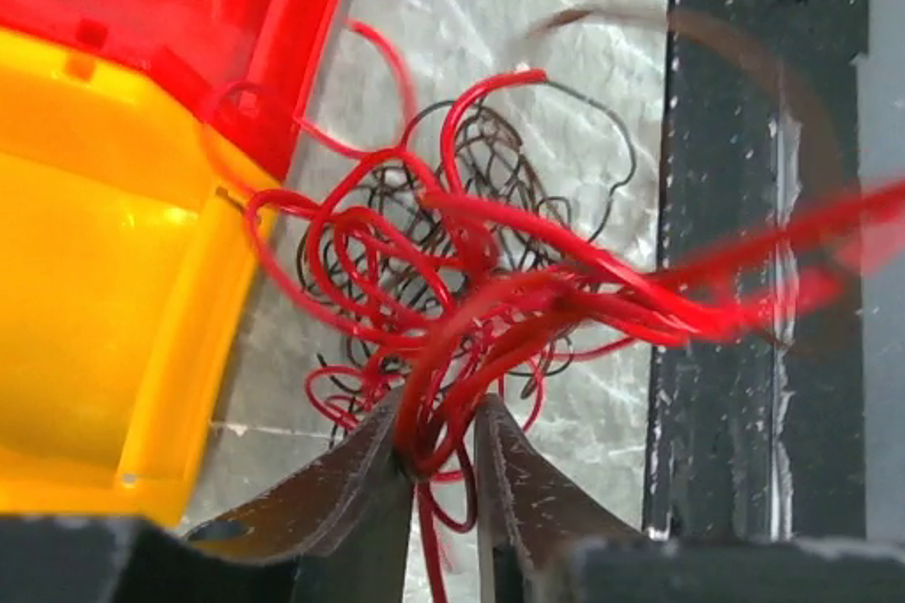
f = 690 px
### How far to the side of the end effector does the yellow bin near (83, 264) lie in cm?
left by 13.4

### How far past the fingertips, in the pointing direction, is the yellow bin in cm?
8.9

